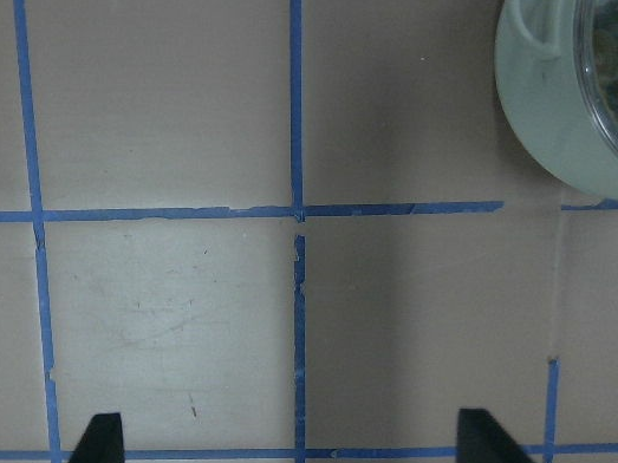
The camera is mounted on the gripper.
Left or right of the claw is the lid? right
How far forward of the tool tip is the lid, along the tool axis? approximately 0.227 m
